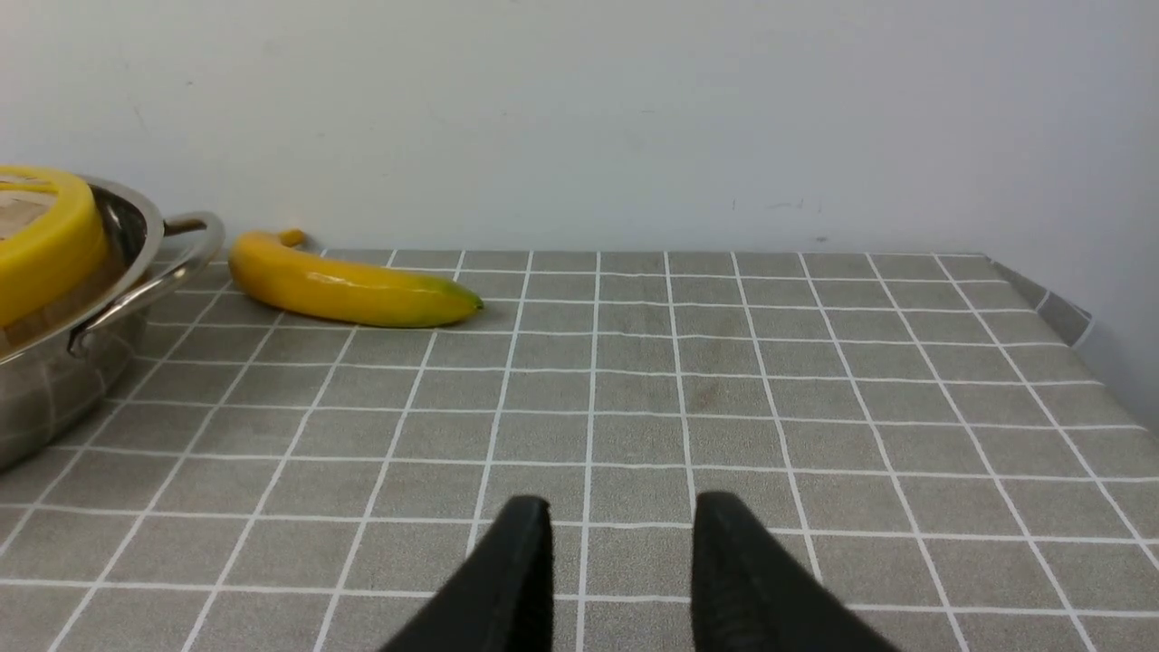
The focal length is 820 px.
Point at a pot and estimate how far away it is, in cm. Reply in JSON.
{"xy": [62, 369], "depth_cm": 37.5}
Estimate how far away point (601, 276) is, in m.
0.563
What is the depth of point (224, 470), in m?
0.391
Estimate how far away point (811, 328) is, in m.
0.503
